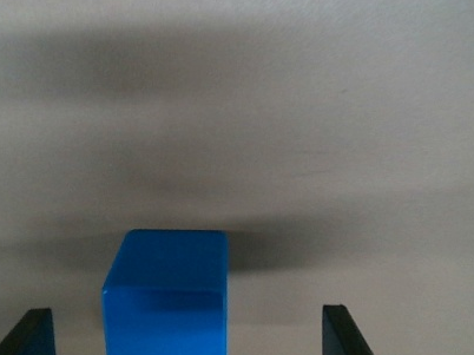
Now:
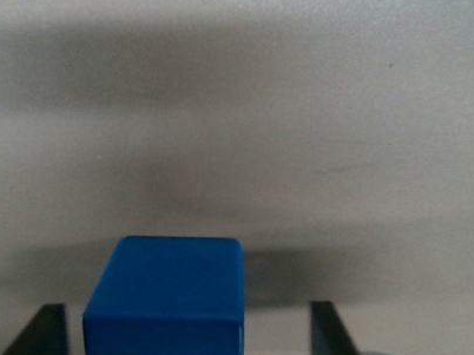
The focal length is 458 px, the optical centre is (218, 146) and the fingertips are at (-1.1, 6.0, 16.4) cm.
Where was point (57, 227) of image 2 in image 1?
[70, 202]
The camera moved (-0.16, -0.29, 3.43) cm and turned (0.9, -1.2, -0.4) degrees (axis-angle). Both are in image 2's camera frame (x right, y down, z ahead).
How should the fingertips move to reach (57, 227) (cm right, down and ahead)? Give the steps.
Same point in image 1: (70, 202)
Lens distortion: small
Corrected for the turn = (70, 202) rotated by (-0.9, 1.2, 0.4) degrees = (80, 208)
Disparity in x = 80 - 57 = 23 px
Pixels from centre = 80 - 218 = -138 px
Depth = (focal length × move right - pixels from centre × move ahead) / disparity = (458 × (-0.16) - (-138) × 3.43) / 23 = (-73.28 - (-473.34)) / 23 = 400.06 / 23 = 17.4 cm
Right of the camera = (x - centre x) × depth / focal length = (57 - 218) × 17.4 / 458 = -6.1 cm
Down from the camera = (y - centre y) × depth / focal length = (227 - 146) × 17.4 / 458 = 3.1 cm
From the fingertips = (right, down, depth) - fingertips = (-6.1, 3.1, 17.4) - (-1.1, 6.0, 16.4) = (-5.0, -2.9, 1.0) cm
Would closing now pinch that exact spot? no
